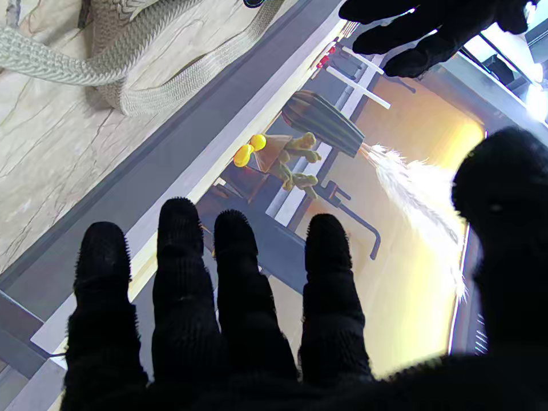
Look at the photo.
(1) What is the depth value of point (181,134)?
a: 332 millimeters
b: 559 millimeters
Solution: b
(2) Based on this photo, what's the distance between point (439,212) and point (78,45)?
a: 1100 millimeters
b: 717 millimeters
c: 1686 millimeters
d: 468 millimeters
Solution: b
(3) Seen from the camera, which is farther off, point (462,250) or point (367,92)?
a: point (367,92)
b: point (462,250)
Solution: a
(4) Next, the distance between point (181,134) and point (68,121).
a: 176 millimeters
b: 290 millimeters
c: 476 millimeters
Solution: b
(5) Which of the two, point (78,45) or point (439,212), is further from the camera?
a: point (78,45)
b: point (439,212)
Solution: b
